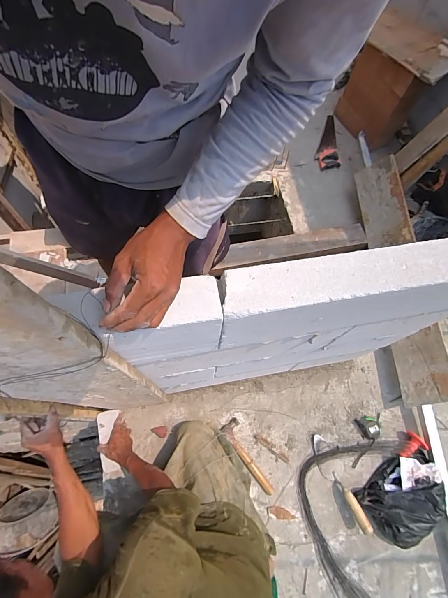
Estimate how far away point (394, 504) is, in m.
0.984
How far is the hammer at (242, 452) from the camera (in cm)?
108.4
